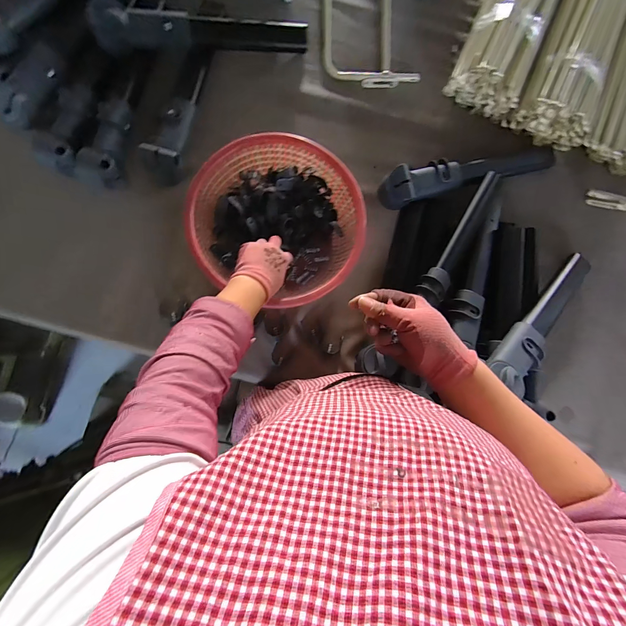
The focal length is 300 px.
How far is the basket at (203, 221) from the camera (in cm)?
56.4
